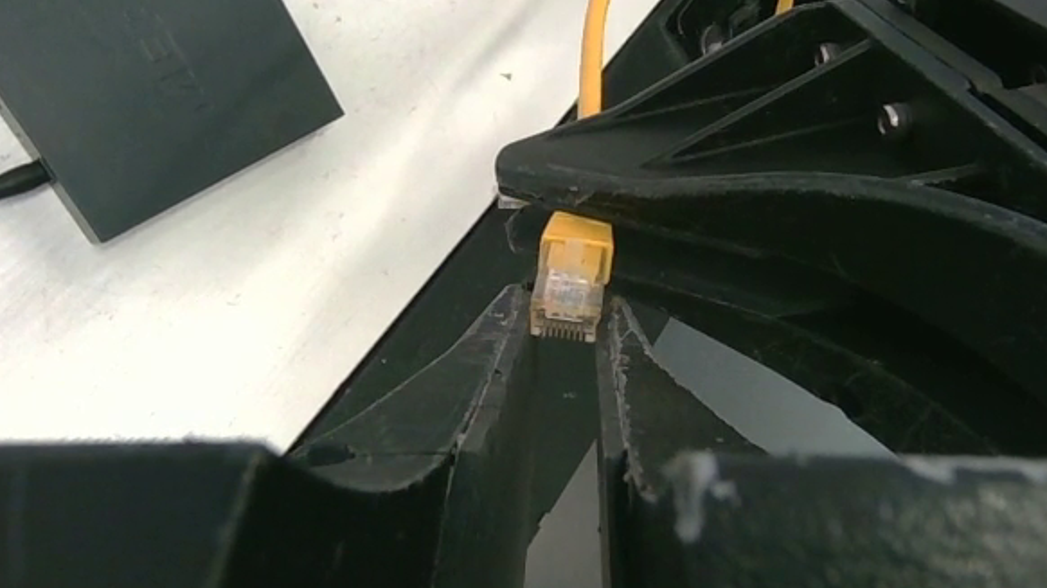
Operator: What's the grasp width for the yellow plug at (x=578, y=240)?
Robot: approx. 1.2 cm
